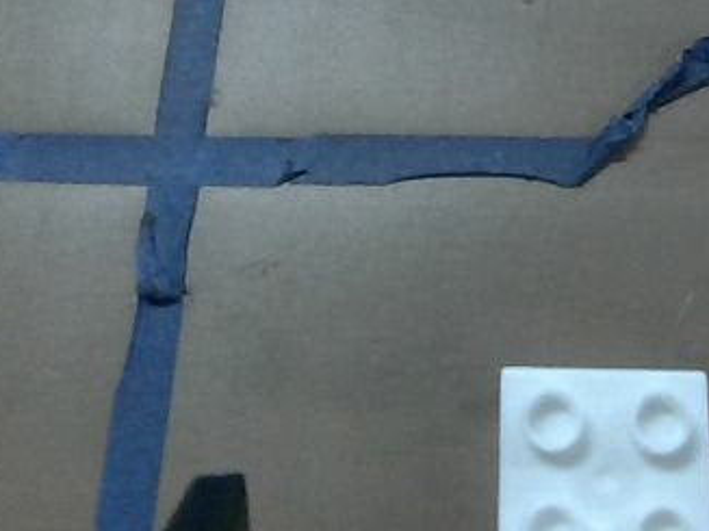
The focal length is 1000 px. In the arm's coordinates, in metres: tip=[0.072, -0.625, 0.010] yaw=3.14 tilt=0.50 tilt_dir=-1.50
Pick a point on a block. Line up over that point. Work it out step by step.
Block: pixel (610, 480)
Where the gripper would land: (551, 502)
Gap right in the picture ≈ 0.009 m
Gap up in the picture ≈ 0.003 m
Picture right, in the arm's axes = (cos(yaw), sin(yaw)) = (cos(3.14), sin(3.14)) = (-1.000, 0.002)
Picture up, in the arm's axes = (-sin(yaw), cos(yaw)) = (-0.002, -1.000)
Move = gap right × picture right + gap up × picture up = 0.009 × (-1.000, 0.002) + 0.003 × (-0.002, -1.000) = (-0.009, -0.003) m
Goal = tip + move = (0.072, -0.625) + (-0.009, -0.003) = (0.063, -0.628) m
Distance to move = √((-0.009)² + (-0.003)²) = 0.009 m
Lined up to begin with (within 0.02 m)? 0.009 < 0.02, so yes
